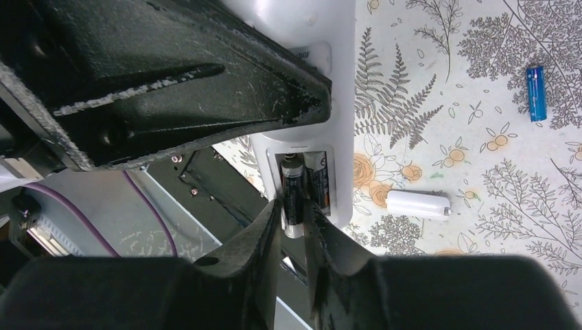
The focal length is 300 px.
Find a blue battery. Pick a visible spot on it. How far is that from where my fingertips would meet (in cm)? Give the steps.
Where the fingertips would meet: at (292, 205), depth ≈ 14.9 cm
Blue battery: at (534, 72), depth ≈ 22.6 cm
Forward = object depth - fingertip depth = 22.6 - 14.9 = 7.7 cm
Right of the fingertips ≈ 18.6 cm
Down from the fingertips ≈ -9.2 cm
Distance = √(forward² + right² + down²) = √(7.7² + 18.6² + (-9.2)²) = 22.1 cm
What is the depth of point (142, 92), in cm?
8.5
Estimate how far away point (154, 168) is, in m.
0.44
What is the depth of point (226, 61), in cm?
8.4
